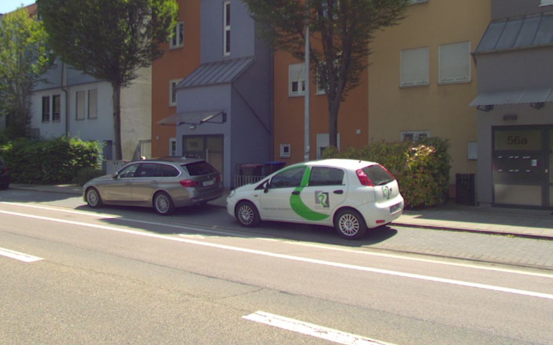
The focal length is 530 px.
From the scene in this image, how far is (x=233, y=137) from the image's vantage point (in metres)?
19.5

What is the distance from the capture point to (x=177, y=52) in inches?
960

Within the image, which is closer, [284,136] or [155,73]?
[284,136]

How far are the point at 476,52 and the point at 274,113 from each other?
299 inches

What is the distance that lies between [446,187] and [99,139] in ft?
60.4

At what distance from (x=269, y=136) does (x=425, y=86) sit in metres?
6.30

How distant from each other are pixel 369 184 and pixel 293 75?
10.8m

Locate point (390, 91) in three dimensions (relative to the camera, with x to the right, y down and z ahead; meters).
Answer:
(3.82, -2.72, 18.61)

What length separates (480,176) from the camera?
17.1m

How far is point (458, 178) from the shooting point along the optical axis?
15365mm

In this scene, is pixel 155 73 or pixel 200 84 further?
pixel 155 73

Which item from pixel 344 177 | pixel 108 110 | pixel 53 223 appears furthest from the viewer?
pixel 108 110

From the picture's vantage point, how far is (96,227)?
11.3 metres

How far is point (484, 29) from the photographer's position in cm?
1689

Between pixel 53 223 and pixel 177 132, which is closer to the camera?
pixel 53 223

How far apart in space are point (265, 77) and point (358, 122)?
428 cm

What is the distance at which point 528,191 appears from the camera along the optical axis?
555 inches

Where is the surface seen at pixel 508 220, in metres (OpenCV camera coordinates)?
(5.16, 1.01, 12.81)

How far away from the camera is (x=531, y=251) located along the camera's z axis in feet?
32.3

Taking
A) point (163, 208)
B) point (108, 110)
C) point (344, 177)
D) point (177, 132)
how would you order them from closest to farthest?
point (344, 177) < point (163, 208) < point (177, 132) < point (108, 110)

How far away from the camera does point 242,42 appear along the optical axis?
68.1 feet

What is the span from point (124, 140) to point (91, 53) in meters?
5.75

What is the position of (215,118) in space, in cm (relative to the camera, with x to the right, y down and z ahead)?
(-233, -199, 1964)
